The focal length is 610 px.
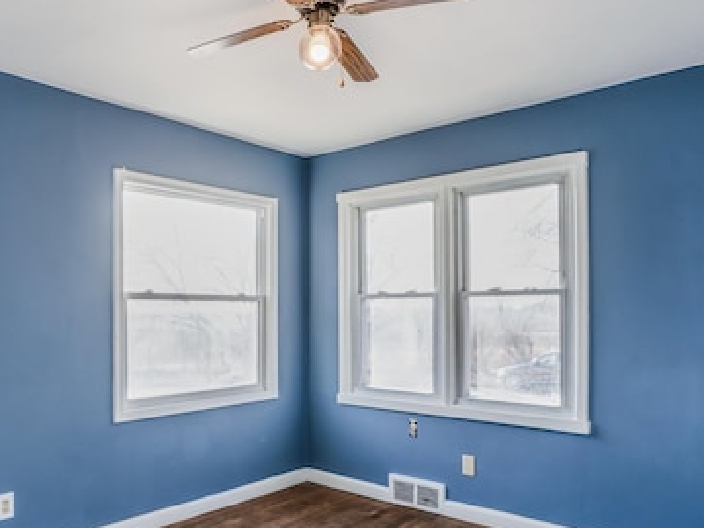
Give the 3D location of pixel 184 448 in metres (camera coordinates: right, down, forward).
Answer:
(-1.09, 1.20, 3.75)

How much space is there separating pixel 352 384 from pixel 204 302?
1.32 m

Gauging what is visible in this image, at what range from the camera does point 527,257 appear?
395cm

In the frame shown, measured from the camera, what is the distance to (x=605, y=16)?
2.83 metres

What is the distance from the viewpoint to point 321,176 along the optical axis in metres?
4.87

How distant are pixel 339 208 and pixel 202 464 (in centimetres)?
215

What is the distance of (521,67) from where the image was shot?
333cm

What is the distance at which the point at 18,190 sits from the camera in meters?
3.01

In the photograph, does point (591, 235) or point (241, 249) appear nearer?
point (591, 235)

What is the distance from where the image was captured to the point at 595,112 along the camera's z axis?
373cm

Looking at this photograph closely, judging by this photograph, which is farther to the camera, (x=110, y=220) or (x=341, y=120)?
(x=341, y=120)

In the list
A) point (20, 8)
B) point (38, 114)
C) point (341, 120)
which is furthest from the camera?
point (341, 120)

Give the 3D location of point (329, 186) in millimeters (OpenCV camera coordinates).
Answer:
(-198, -592, 4813)

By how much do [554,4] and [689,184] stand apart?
1319 millimetres

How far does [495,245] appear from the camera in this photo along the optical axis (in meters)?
4.08

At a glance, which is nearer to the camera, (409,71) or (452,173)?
(409,71)

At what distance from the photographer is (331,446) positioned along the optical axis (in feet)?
15.2

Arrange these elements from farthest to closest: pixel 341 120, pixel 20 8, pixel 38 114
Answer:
pixel 341 120
pixel 38 114
pixel 20 8

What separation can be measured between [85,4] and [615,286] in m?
3.01

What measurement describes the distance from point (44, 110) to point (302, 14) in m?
1.67

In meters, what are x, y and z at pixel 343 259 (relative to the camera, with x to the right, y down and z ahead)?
(-0.09, -0.03, 4.68)

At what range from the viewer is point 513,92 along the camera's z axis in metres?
3.72

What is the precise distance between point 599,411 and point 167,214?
2.84 m
